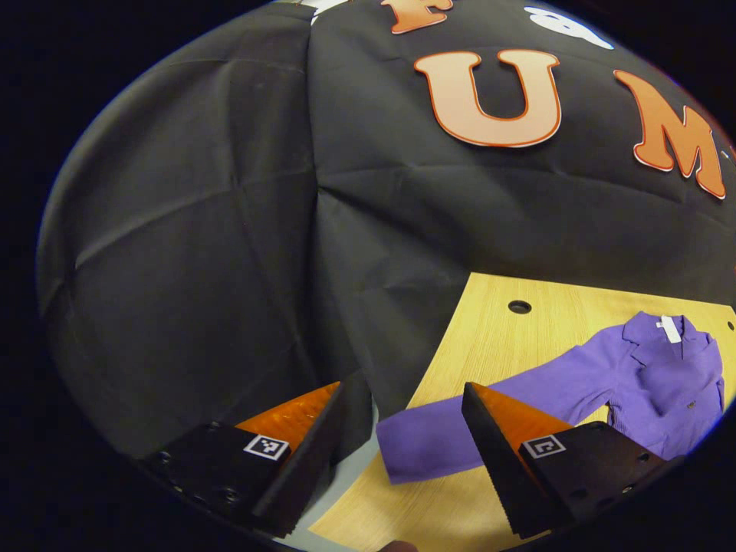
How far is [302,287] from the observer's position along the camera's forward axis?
61.1 centimetres

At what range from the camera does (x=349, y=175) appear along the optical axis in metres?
0.59

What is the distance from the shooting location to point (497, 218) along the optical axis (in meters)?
0.50

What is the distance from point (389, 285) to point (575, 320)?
51.8 centimetres

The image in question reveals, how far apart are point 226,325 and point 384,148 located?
564 millimetres

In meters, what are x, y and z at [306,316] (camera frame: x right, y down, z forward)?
(-0.165, 0.119, 0.628)

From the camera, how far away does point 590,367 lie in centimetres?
26.2

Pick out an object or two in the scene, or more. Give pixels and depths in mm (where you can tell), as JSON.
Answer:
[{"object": "table", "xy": [494, 338], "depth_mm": 402}, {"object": "garment", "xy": [655, 376]}]

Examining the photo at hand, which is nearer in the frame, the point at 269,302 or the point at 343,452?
the point at 269,302

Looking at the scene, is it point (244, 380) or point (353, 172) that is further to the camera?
point (353, 172)

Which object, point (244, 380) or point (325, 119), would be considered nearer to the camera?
point (244, 380)

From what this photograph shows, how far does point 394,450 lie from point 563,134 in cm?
69.1

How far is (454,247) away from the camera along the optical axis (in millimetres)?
613

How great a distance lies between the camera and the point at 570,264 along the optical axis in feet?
1.53

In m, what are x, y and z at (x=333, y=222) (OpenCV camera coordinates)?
(-0.099, -0.167, 0.663)

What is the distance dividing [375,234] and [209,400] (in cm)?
62.9

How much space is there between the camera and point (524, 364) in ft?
1.07

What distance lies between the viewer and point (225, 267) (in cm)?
41.1
